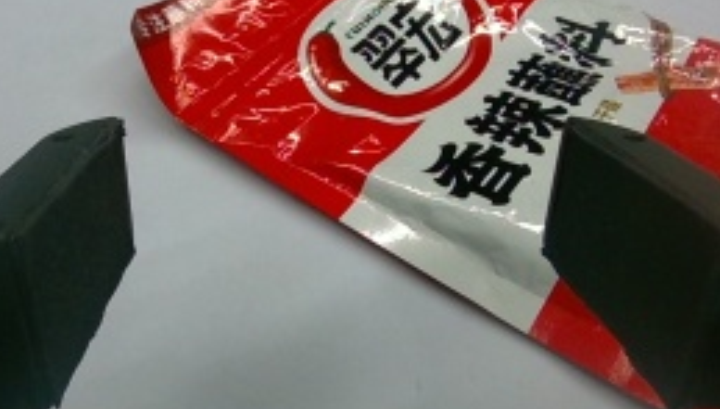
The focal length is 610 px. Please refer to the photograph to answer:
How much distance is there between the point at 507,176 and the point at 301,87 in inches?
2.87

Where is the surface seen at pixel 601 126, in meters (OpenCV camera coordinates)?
(0.041, -0.013, 0.107)

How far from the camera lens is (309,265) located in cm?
16.9

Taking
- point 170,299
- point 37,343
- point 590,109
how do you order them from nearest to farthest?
point 37,343, point 170,299, point 590,109

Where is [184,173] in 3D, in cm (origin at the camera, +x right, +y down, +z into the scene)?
(-5.5, -1.0, 18.4)

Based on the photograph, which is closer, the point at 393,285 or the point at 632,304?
the point at 632,304

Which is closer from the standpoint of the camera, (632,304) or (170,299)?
(632,304)

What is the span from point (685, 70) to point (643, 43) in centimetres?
1.9

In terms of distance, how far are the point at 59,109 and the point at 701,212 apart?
0.623 ft

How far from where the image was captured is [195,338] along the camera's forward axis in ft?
0.506

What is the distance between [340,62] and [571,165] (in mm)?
120

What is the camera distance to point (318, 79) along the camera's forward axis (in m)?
0.204

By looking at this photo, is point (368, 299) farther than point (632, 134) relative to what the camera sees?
Yes

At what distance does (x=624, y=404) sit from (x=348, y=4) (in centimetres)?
16.1

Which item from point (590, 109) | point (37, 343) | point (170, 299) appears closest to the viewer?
point (37, 343)

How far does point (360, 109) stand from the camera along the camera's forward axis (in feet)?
0.647

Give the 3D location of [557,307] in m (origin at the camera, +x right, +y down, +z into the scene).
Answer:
(0.050, 0.026, 0.159)

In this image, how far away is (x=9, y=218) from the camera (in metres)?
0.070

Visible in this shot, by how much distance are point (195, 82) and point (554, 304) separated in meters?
0.128

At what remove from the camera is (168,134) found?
19.4 cm

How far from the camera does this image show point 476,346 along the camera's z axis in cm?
16.0

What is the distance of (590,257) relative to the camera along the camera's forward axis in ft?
0.338

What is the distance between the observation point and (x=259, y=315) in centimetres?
15.9
